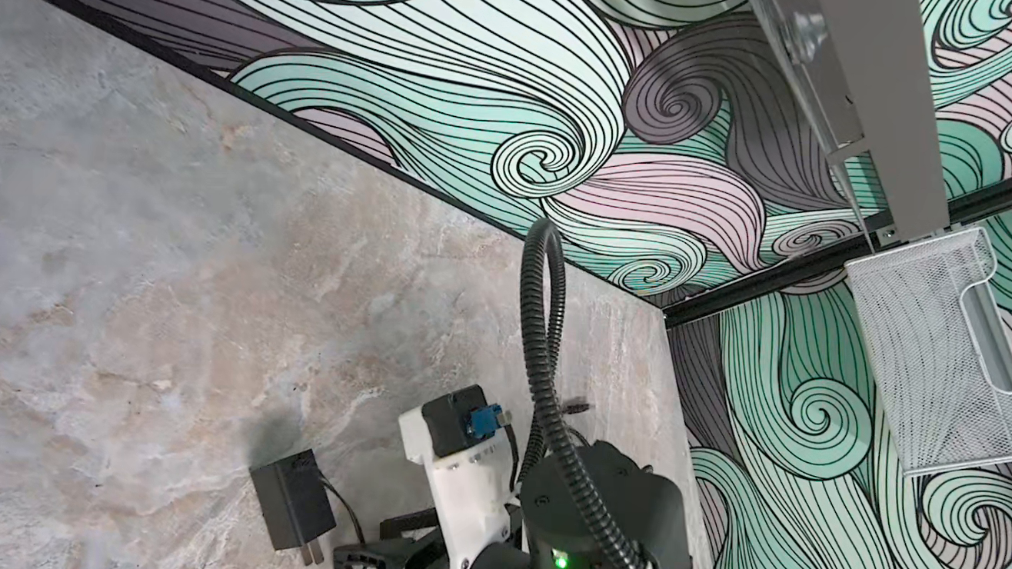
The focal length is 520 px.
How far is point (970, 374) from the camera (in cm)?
62.1
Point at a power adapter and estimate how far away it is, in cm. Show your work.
Pixel: (287, 480)
Opposite edges: (265, 520), (328, 501)
Span in pixels = sqrt((328 - 265)^2 + (520 - 501)^2) = 66 px
Real span ≈ 3.8 cm
Distance = focal length * real span / span in pixels = 520 * 3.8 / 66 = 29.9 cm
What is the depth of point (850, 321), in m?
0.79
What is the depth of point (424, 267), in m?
0.49
